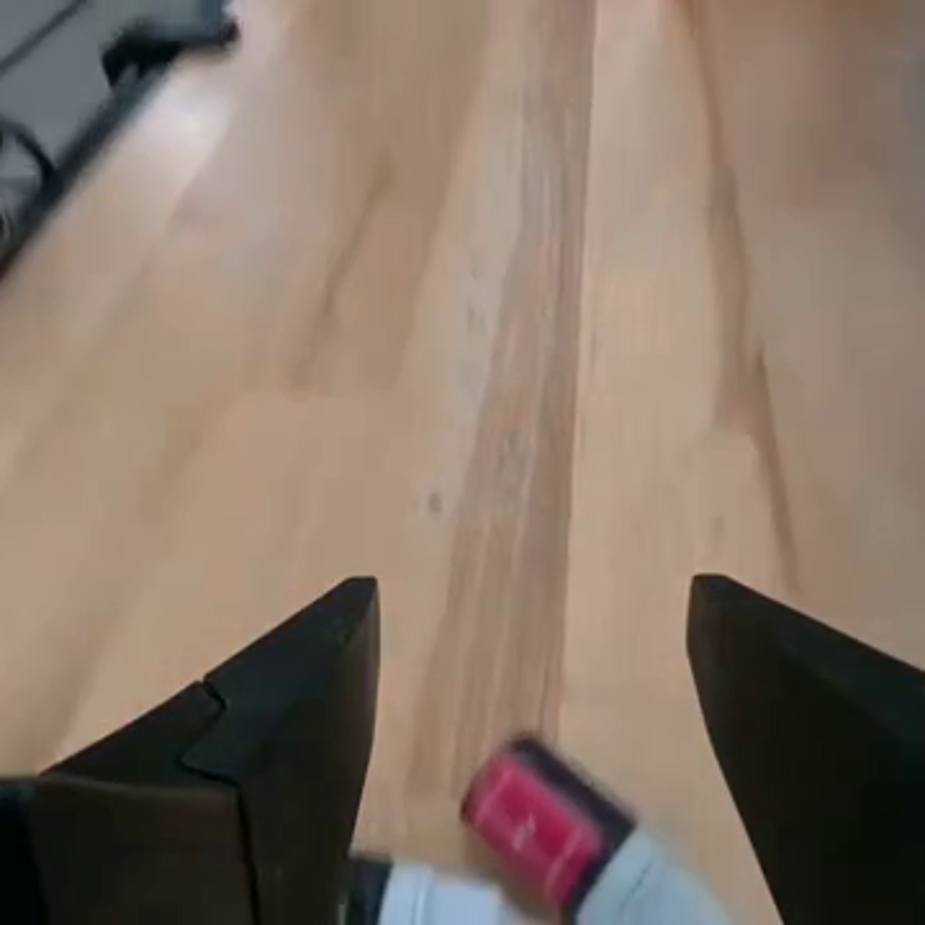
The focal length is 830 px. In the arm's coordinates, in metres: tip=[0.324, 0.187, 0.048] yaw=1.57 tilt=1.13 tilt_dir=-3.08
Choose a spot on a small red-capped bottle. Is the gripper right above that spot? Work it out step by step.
Small red-capped bottle: pixel (530, 828)
Spot straight below the gripper: (543, 737)
Offset right in the picture: about -0.003 m
Offset up in the picture: about -0.015 m
Picture right, in the arm's axes = (cos(yaw), sin(yaw)) = (cos(1.57), sin(1.57)) = (0.001, 1.000)
Picture up, in the arm's axes = (-sin(yaw), cos(yaw)) = (-1.000, 0.001)
Move = offset right * picture right + offset up * picture up = -0.003 * (0.001, 1.000) + (-0.015) * (-1.000, 0.001) = (0.015, -0.003) m
New position = tip + move = (0.324, 0.187) + (0.015, -0.003) = (0.339, 0.184) m
Length of the move = sqrt(0.015^2 + (-0.003)^2) = 0.015 m
Lined up (within 0.02 m)? 0.015 < 0.02, so yes
